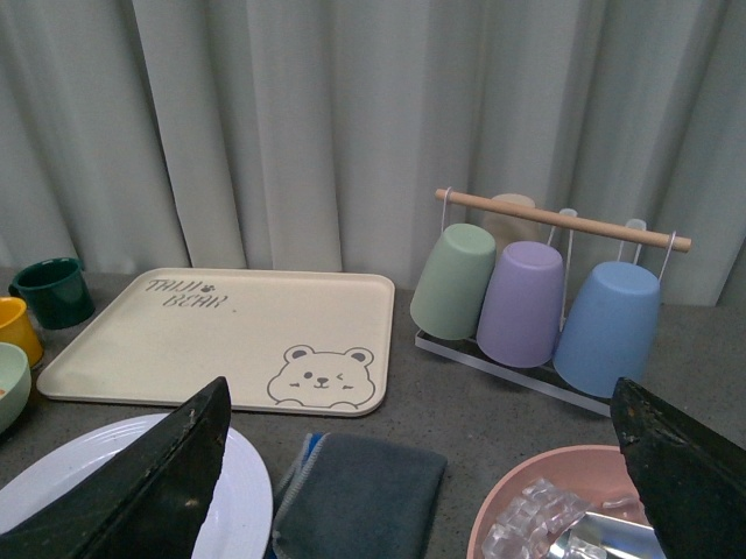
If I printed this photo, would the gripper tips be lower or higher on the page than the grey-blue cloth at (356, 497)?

Higher.

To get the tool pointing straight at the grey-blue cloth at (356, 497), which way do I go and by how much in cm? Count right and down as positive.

[-2.3, 26.3]

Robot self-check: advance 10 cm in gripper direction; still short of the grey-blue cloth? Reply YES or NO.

YES.

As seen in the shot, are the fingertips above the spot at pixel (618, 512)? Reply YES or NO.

YES.

